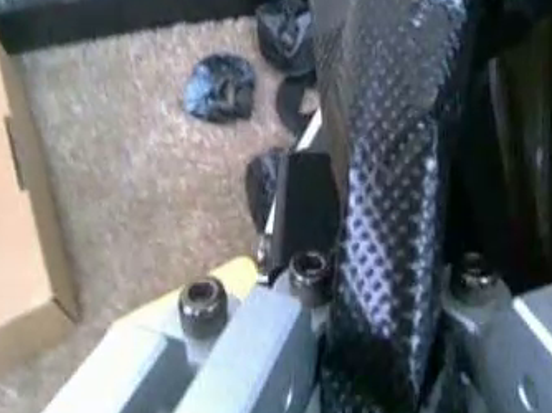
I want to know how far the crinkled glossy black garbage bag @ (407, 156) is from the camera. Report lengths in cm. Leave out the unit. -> 8.4
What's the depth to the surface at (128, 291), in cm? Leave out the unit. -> 42.7
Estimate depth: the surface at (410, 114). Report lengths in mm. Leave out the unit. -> 84
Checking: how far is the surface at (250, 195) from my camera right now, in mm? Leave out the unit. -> 443
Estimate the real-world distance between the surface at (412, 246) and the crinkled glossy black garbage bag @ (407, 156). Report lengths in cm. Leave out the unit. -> 1.1
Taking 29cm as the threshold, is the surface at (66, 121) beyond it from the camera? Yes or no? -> Yes
